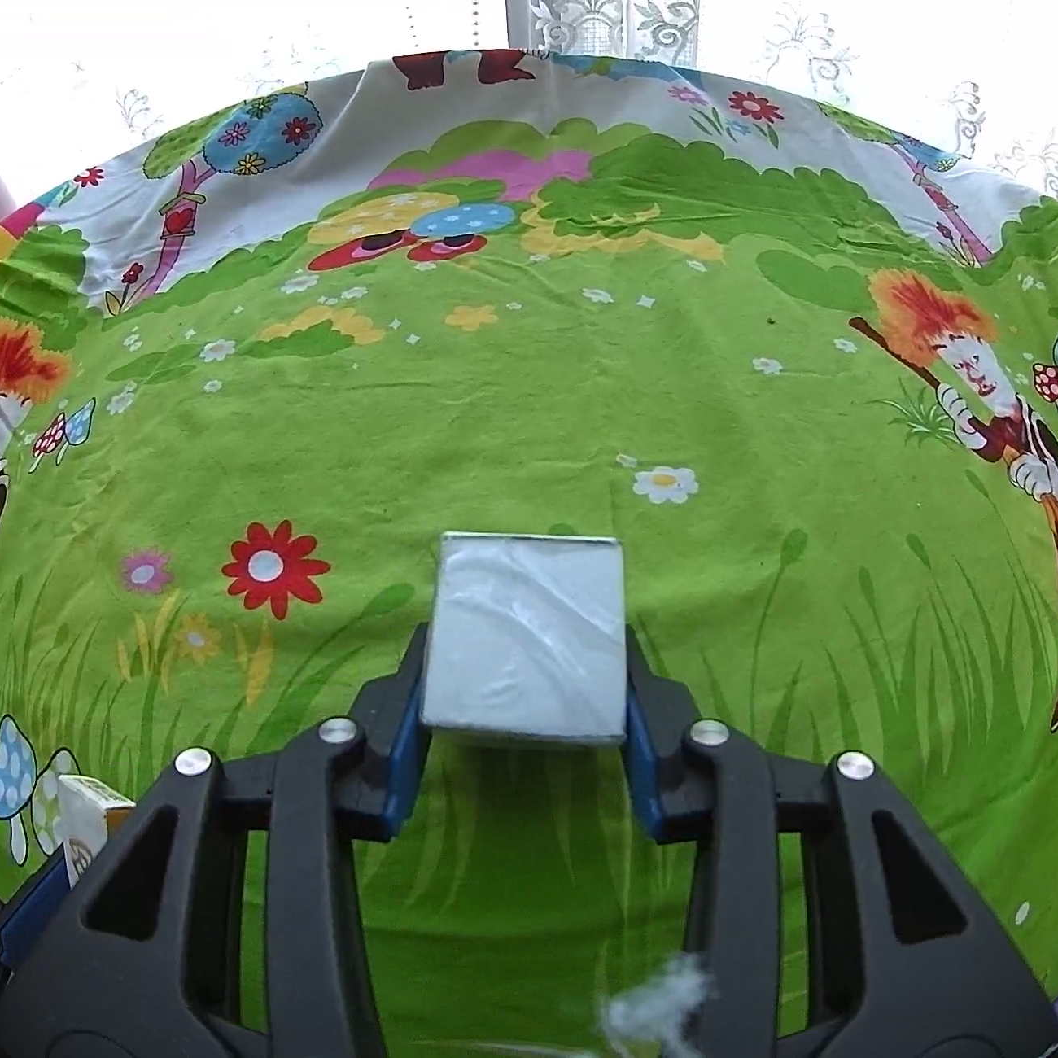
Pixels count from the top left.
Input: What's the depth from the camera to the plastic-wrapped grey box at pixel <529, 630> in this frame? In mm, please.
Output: roughly 97mm
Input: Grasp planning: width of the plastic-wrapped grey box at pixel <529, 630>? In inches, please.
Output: roughly 1.5in
